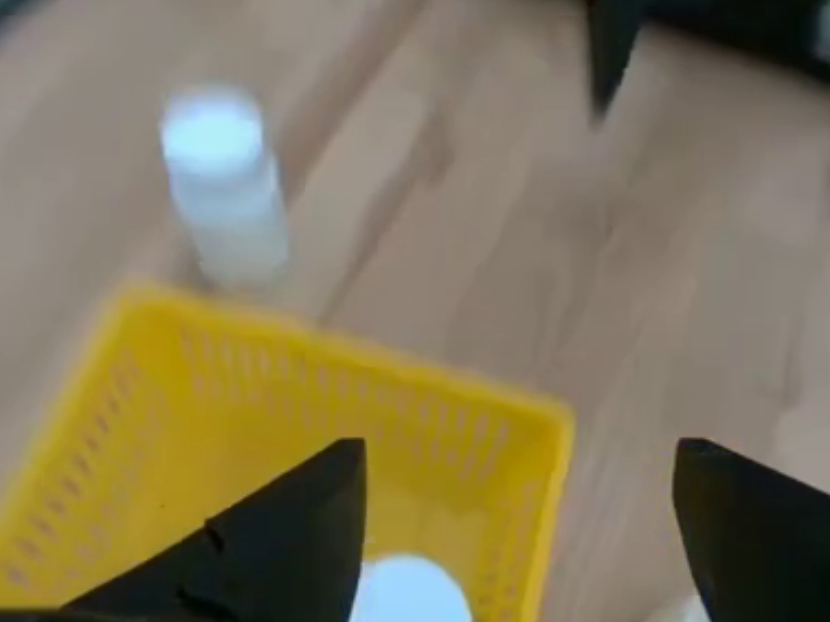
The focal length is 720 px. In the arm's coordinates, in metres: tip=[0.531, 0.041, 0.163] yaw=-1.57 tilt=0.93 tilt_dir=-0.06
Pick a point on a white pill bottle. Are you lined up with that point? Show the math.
White pill bottle: at (222, 172)
Going straight down, the gripper lands at: (461, 601)
Gap right in the picture ≈ -0.083 m
Gap up in the picture ≈ 0.140 m
Picture right, in the arm's axes = (cos(yaw), sin(yaw)) = (cos(-1.57), sin(-1.57)) = (0.001, -1.000)
Picture up, in the arm's axes = (-sin(yaw), cos(yaw)) = (1.000, 0.001)
Move = gap right · picture right + gap up · picture up = -0.083 · (0.001, -1.000) + 0.140 · (1.000, 0.001) = (0.140, 0.083) m
New position = tip + move = (0.531, 0.041) + (0.140, 0.083) = (0.671, 0.124) m
Length of the move = √(0.140² + 0.083²) = 0.163 m
Lined up (within 0.02 m)? 0.163 ≥ 0.02, so no
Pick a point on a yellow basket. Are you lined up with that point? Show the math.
Yellow basket: at (218, 392)
Going straight down, the gripper lands at: (461, 601)
Gap right in the picture ≈ -0.087 m
Gap up in the picture ≈ 0.086 m
Picture right, in the arm's axes = (cos(yaw), sin(yaw)) = (cos(-1.57), sin(-1.57)) = (0.001, -1.000)
Picture up, in the arm's axes = (-sin(yaw), cos(yaw)) = (1.000, 0.001)
Move = gap right · picture right + gap up · picture up = -0.087 · (0.001, -1.000) + 0.086 · (1.000, 0.001) = (0.086, 0.087) m
New position = tip + move = (0.531, 0.041) + (0.086, 0.087) = (0.617, 0.128) m
Length of the move = √(0.086² + 0.087²) = 0.122 m
Lined up (within 0.02 m)? 0.122 ≥ 0.02, so no
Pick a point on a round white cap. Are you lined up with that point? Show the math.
Round white cap: at (214, 128)
Going straight down, the gripper lands at: (461, 601)
Gap right in the picture ≈ -0.089 m
Gap up in the picture ≈ 0.158 m
Picture right, in the arm's axes = (cos(yaw), sin(yaw)) = (cos(-1.57), sin(-1.57)) = (0.001, -1.000)
Picture up, in the arm's axes = (-sin(yaw), cos(yaw)) = (1.000, 0.001)
Move = gap right · picture right + gap up · picture up = -0.089 · (0.001, -1.000) + 0.158 · (1.000, 0.001) = (0.158, 0.089) m
New position = tip + move = (0.531, 0.041) + (0.158, 0.089) = (0.689, 0.130) m
Length of the move = √(0.158² + 0.089²) = 0.181 m
Lined up (within 0.02 m)? 0.181 ≥ 0.02, so no
